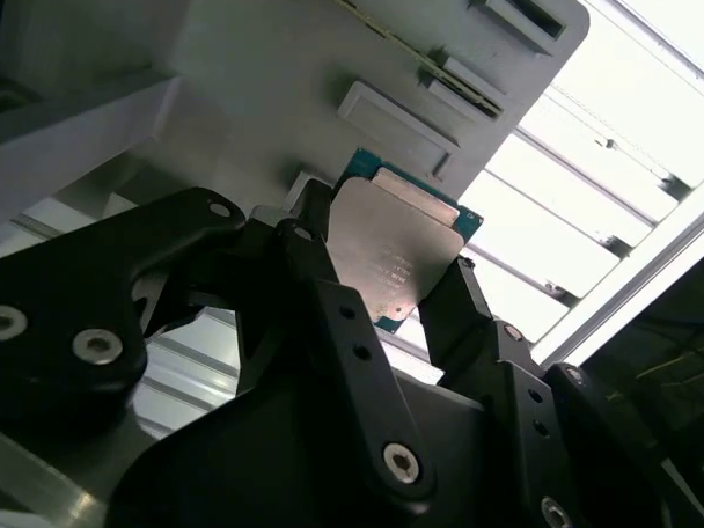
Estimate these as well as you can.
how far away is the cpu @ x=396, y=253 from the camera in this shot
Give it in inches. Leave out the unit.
5.6

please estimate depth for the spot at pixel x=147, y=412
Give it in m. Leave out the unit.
0.324

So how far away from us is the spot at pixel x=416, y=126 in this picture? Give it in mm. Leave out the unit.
203

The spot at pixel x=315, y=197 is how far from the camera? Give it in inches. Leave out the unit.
5.3

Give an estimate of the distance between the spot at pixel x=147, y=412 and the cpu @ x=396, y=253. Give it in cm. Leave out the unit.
26.5

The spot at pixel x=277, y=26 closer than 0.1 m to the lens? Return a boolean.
false

